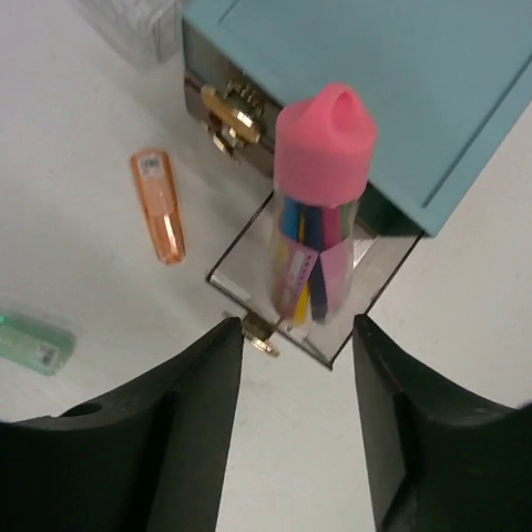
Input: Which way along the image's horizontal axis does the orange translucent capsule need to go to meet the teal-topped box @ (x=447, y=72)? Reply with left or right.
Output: Right.
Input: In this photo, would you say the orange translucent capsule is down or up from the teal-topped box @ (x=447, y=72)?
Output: Down.
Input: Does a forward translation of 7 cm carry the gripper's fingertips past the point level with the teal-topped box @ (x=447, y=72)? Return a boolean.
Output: False
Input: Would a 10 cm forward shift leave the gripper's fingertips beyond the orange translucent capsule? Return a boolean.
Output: False
